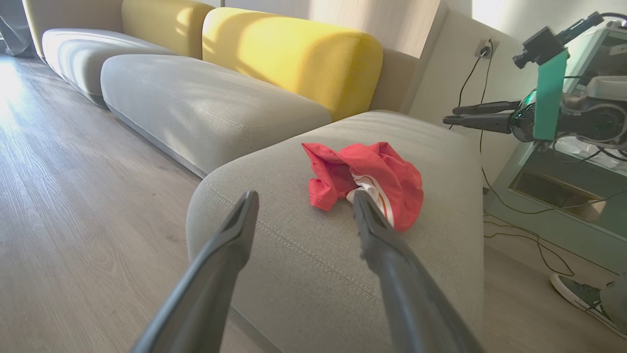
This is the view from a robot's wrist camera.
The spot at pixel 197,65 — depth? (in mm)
Its depth is about 1159 mm.
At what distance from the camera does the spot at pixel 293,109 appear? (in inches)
35.8 in, roughly.
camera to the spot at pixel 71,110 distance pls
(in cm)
Somewhere near 131.1 cm.
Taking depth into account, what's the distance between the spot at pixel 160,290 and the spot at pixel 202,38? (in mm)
About 1548 mm apart.
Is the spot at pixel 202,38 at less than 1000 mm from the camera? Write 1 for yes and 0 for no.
0
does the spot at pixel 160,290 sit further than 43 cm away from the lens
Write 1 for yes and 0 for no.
1
